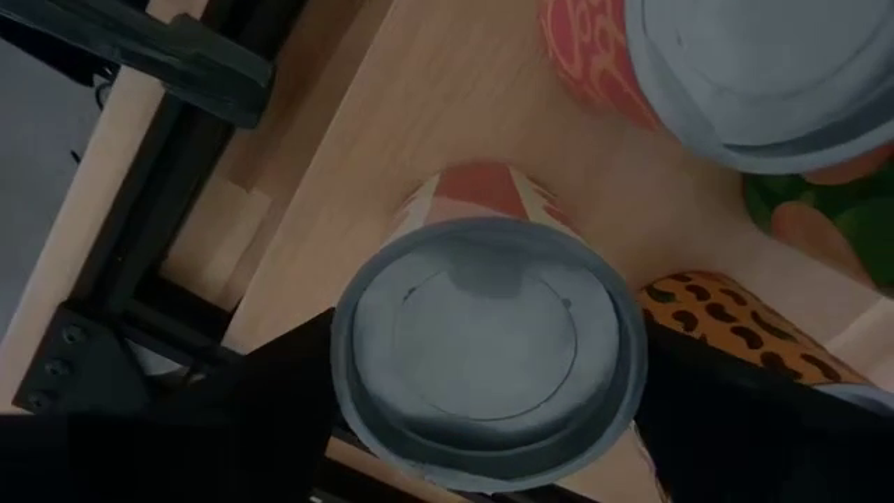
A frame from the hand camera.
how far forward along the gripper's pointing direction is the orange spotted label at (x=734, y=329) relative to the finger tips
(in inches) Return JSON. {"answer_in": 0.6}
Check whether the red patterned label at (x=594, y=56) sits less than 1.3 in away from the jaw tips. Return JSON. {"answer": false}
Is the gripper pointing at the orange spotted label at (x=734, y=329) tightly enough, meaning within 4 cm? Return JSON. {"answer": false}
